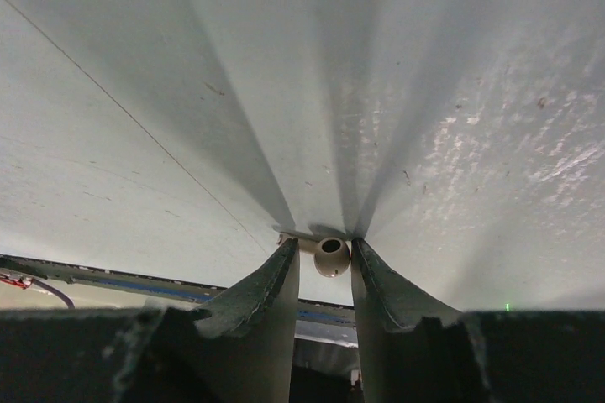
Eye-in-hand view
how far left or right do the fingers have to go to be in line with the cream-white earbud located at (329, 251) right 0.2 cm
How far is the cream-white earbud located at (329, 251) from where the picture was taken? roughly 14.8 cm
